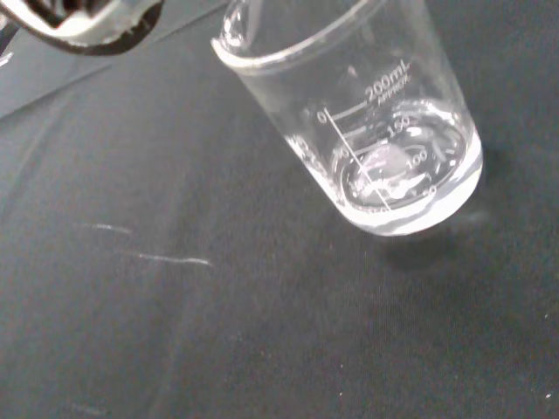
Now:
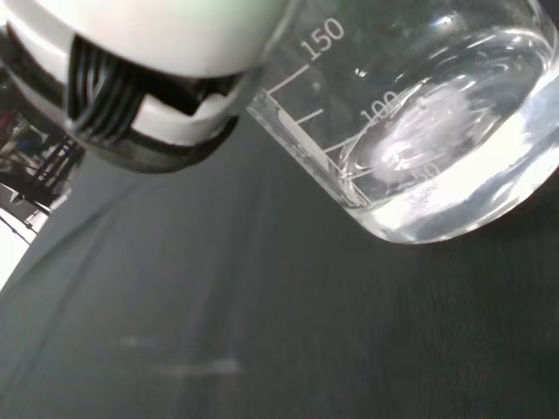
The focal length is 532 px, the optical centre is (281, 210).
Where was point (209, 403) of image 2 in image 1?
[183, 288]
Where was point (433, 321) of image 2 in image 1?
[360, 254]
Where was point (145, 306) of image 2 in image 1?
[117, 200]
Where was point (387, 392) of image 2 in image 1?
[322, 297]
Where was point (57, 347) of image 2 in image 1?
[23, 220]
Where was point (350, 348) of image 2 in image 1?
[299, 264]
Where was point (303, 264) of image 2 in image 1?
[267, 192]
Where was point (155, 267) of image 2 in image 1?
[124, 165]
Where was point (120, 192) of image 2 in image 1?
[75, 75]
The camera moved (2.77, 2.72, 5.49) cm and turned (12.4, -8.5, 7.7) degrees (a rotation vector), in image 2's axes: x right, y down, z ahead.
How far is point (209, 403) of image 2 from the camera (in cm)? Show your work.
Match in image 1: (183, 288)
Lens distortion: small
With the camera's turn undone = (183, 288) rotated by (-12.4, 8.5, -7.7) degrees = (279, 417)
Shift in x = 279 - 209 = 70 px
Pixels from centre = 279 - 281 = -2 px
Depth = (focal length · move right - pixels from centre · move ahead) / shift = (532 · 2.77 - (-2) · 5.49) / 70 = (1473.64 - (-10.98)) / 70 = 1484.62 / 70 = 21.2 cm
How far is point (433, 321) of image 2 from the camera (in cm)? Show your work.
Match in image 1: (360, 254)
Lens distortion: small
With the camera's turn undone = (360, 254) rotated by (-12.4, 8.5, -7.7) degrees = (462, 360)
Shift in y = 360 - 321 = 39 px
Pixels from centre = 360 - 210 = 150 px
Depth = (focal length · move down - pixels from centre · move ahead) / shift = (532 · 2.72 - 150 · 5.49) / 39 = (1447.04 - 823.5) / 39 = 623.54 / 39 = 16.0 cm
